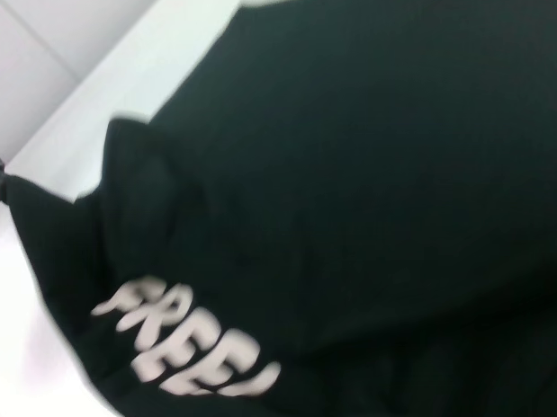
- So how far is the table at [82, 125] from the shirt at [352, 172]?
- 51.1 cm
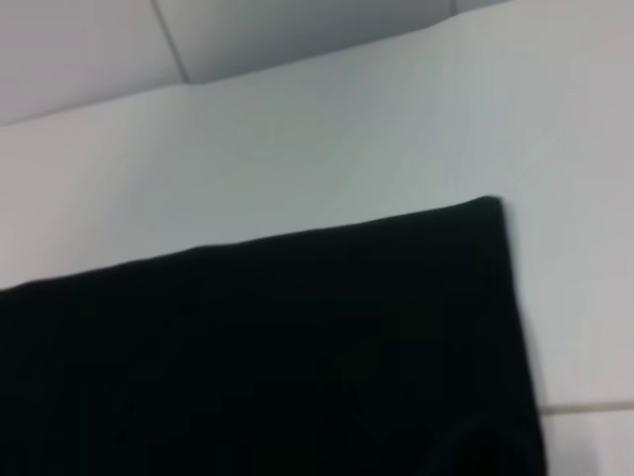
- So how far is the shirt at [297, 347] from pixel [379, 300]?
- 6.2 cm
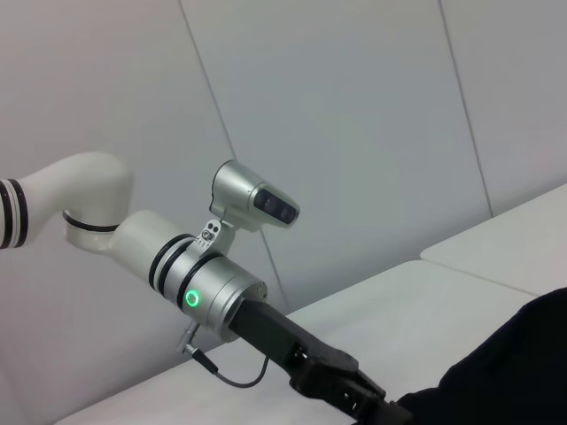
- So how far is pixel [206, 116] from the plain white panelled wall at [372, 114]?
- 27.0 cm
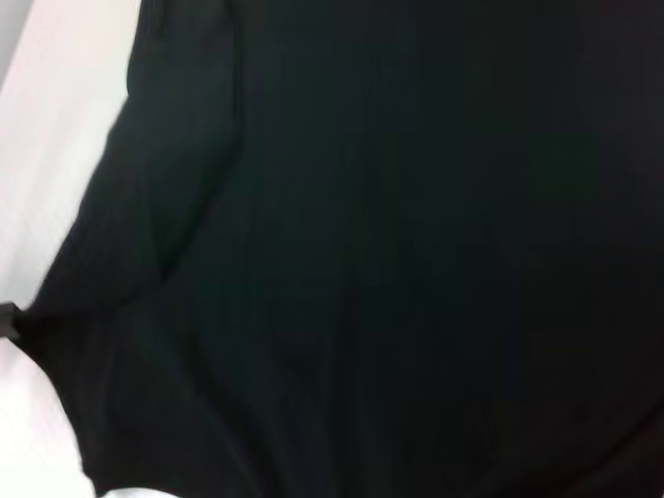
- So how far is pixel [199, 75] from pixel [166, 86]?
- 4.0 cm
